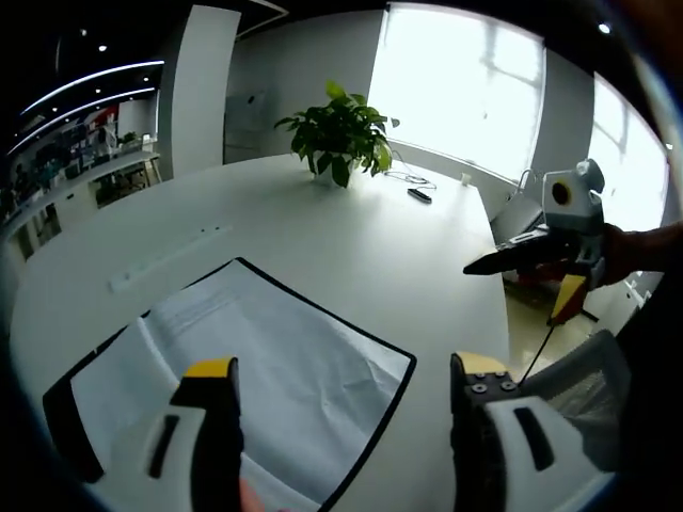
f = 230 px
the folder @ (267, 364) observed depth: 20 cm
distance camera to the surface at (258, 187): 68 cm
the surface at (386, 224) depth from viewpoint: 56 cm
